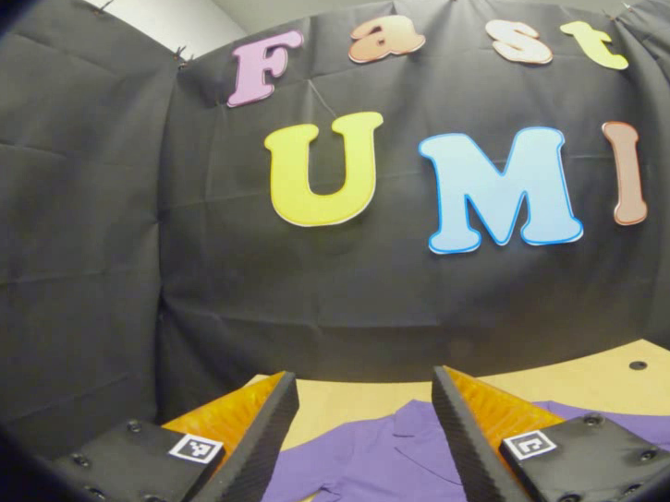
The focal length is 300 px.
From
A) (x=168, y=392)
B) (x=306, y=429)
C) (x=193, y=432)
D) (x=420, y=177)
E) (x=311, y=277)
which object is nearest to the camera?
(x=193, y=432)

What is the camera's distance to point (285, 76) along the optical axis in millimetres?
872

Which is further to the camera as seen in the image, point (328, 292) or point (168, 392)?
point (168, 392)

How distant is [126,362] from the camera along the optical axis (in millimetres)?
802

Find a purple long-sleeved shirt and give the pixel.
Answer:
[381,490]

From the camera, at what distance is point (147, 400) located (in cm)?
82.7

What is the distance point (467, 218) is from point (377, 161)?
0.952 feet

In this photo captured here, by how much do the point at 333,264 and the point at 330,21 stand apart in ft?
3.471

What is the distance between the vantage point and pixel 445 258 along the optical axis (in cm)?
68.2

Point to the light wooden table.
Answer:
[603,384]

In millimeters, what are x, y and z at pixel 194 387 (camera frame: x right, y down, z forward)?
(-600, 648, 1018)

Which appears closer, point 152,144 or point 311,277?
point 311,277

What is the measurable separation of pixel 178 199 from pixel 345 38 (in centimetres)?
91.7

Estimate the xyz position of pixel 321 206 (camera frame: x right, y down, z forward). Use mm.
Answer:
(-39, -138, 797)

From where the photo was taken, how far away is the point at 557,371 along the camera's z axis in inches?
21.39

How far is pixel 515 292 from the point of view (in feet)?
2.033

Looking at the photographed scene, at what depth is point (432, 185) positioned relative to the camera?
0.696 metres

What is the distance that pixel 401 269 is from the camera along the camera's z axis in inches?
28.48

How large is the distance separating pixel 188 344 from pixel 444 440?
968mm
